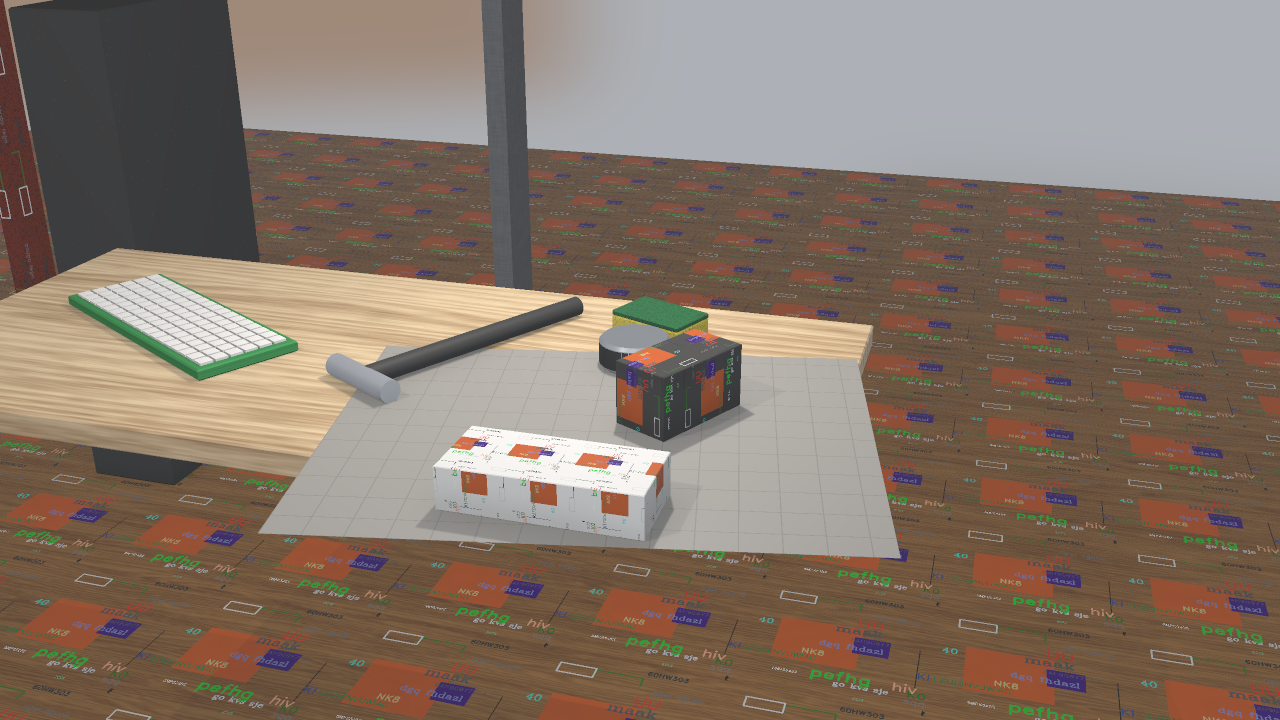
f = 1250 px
In this picture, how far from the camera is the hammer? Answer: 4.8ft.
The box near (678, 384) — how long is it? Answer: 0.5ft.
For a 0.4ft opening, is the box near (678, 384) narrow enough? Answer: Yes.
How far do you reckon the hammer near (442, 351) is from the keyboard near (183, 326)? Answer: 1.1ft.
Work out how far the keyboard is from the camera's viewpoint. Answer: 5.1ft.
what depth is the box near (678, 384) at Answer: 4.2ft.
